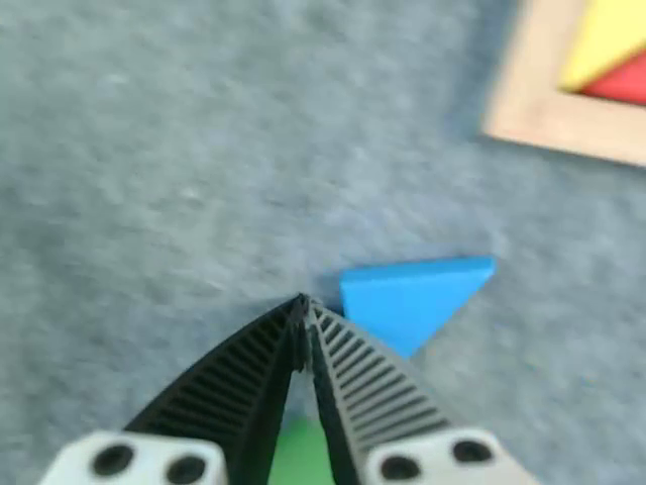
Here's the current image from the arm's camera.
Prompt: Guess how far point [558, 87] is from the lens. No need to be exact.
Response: 8 cm

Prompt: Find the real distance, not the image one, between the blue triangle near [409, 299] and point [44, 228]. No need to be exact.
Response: 9 cm

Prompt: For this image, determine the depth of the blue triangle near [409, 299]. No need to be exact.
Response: 10 cm

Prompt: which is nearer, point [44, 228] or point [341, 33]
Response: point [341, 33]

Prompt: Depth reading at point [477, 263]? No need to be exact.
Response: 10 cm

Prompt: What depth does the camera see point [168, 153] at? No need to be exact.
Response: 10 cm

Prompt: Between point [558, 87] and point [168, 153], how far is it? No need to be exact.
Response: 8 cm

